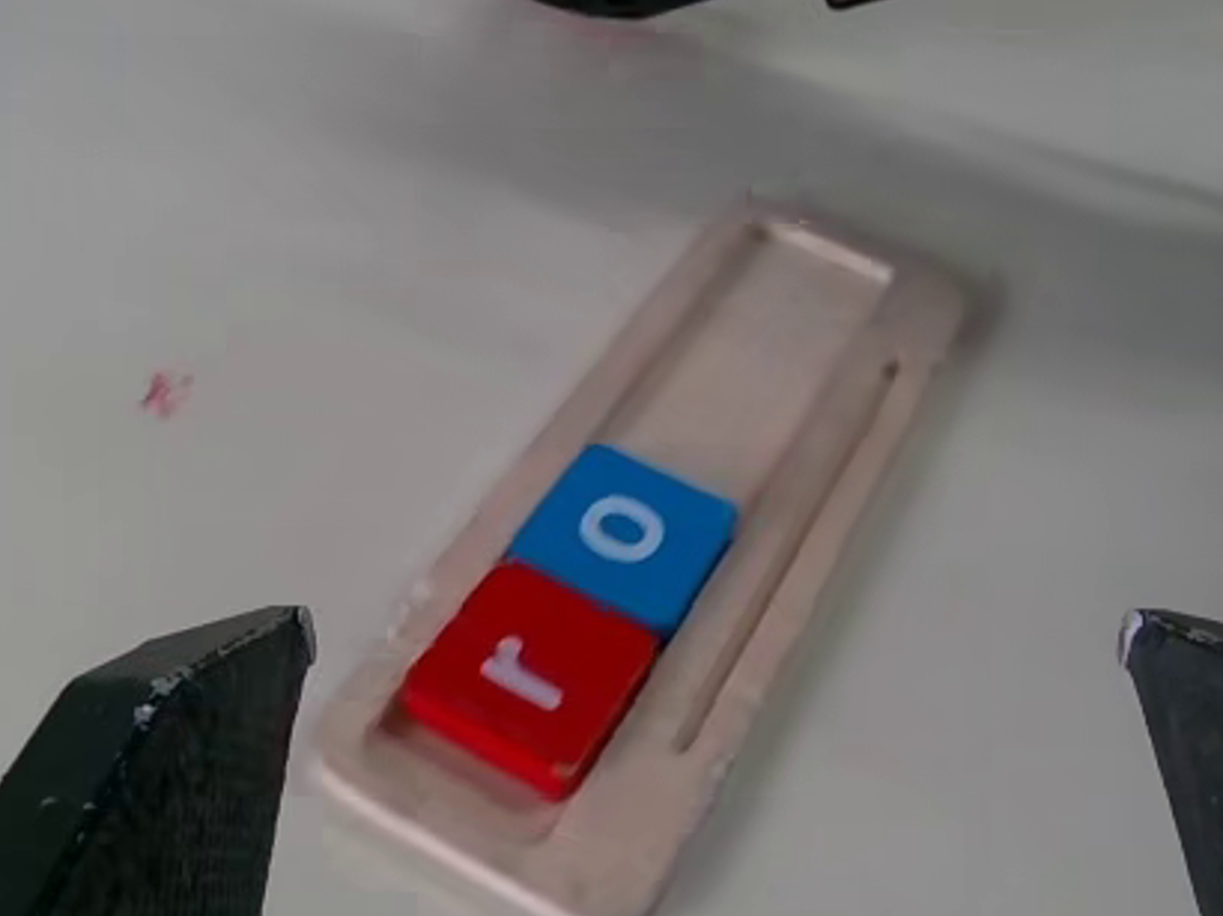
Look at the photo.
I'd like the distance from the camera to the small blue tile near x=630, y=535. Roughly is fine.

20 centimetres

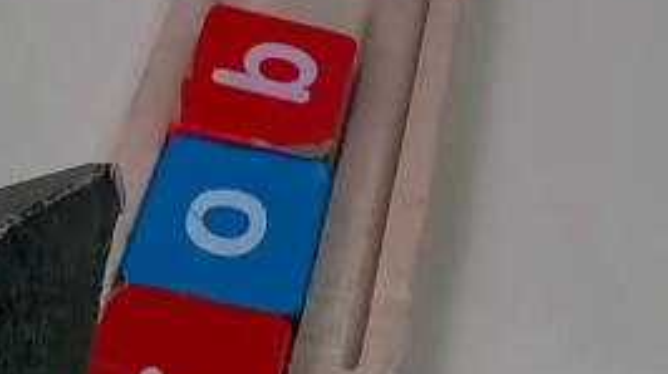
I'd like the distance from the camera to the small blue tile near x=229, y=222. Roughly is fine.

17 centimetres

